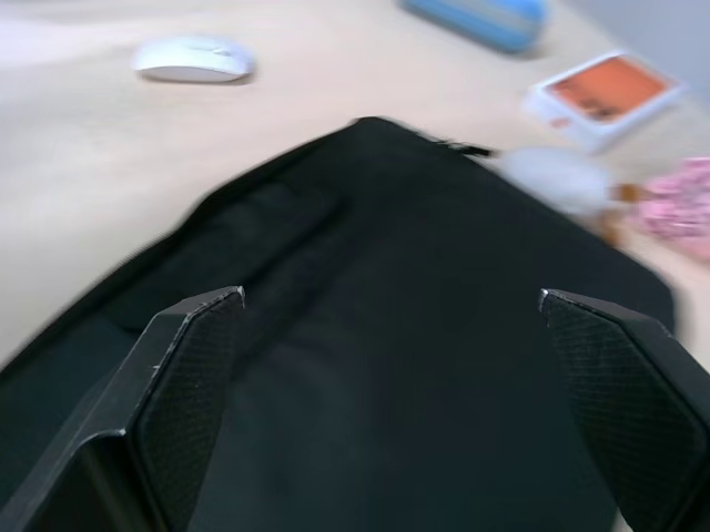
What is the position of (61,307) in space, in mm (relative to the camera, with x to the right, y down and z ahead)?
(-174, 28, 257)

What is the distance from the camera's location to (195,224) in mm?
266

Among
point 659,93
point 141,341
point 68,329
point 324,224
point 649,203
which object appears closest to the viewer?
point 141,341

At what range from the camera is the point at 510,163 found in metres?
0.389

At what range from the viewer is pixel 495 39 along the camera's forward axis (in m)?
0.527

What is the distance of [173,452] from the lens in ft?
0.214

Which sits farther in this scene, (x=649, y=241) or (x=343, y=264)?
(x=649, y=241)

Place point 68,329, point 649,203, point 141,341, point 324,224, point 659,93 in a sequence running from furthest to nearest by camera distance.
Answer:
point 659,93
point 649,203
point 324,224
point 68,329
point 141,341

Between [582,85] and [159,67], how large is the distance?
443mm

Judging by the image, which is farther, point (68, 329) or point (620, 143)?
point (620, 143)

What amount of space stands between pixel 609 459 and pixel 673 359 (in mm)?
23

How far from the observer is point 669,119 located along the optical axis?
1.654ft

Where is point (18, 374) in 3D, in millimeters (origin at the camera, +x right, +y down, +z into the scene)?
(-156, 53, 200)

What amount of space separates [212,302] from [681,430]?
3.17 inches

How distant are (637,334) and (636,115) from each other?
502 mm

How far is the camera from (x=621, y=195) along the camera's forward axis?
0.396 m

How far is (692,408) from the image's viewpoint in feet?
0.194

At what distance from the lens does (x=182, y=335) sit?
0.071 metres

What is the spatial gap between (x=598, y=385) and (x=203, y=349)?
0.073 metres

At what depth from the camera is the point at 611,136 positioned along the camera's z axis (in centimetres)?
44.6

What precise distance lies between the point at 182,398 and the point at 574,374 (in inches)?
3.01

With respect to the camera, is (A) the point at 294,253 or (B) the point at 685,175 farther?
(B) the point at 685,175

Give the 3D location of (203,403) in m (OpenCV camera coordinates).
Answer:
(-0.026, 0.025, 0.076)
